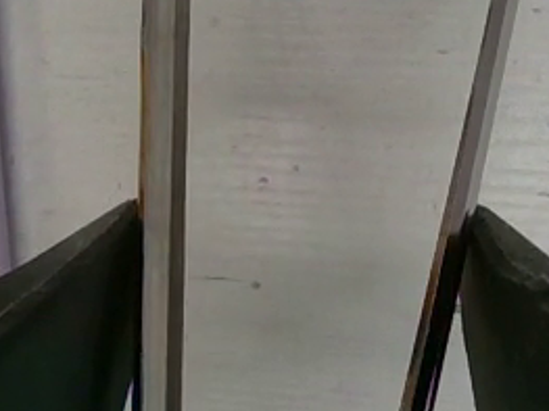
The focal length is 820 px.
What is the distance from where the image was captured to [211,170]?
25.4cm

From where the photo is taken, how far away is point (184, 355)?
0.276 metres

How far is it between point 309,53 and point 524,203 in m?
0.079

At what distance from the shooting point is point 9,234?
0.882ft

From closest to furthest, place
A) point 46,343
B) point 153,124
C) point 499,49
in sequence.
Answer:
point 46,343, point 499,49, point 153,124

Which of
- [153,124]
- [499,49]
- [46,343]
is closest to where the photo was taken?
[46,343]

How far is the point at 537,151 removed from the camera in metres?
0.238

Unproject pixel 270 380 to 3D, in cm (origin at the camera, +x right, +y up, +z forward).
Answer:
(-0.1, -5.7, 27.5)

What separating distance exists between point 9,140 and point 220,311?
8.5 centimetres

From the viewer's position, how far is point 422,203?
9.76 inches

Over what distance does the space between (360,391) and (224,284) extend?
0.057 m

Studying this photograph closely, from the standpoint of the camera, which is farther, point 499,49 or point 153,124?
point 153,124

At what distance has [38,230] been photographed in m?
0.268

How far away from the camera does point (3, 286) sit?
0.106 meters

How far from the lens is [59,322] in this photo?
104 mm

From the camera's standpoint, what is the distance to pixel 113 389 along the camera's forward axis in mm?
130

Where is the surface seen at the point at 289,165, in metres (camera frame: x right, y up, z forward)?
(0.005, 0.012, 0.250)

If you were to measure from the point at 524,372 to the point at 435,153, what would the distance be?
0.150m

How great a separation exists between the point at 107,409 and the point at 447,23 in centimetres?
15.1

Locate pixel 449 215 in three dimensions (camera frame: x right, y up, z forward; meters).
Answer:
(0.053, -0.003, 0.244)

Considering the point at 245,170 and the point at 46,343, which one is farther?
the point at 245,170

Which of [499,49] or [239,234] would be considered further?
[239,234]

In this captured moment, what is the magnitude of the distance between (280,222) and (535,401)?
166 mm
